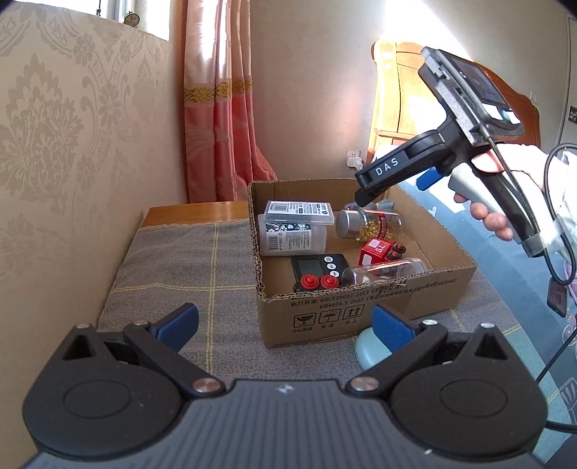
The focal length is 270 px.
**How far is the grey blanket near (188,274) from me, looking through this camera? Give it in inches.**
13 inches

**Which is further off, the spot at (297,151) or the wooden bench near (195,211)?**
the spot at (297,151)

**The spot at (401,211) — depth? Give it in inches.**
17 inches

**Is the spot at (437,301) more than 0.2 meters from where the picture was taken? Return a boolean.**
true

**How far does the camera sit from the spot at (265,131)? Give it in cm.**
136 centimeters

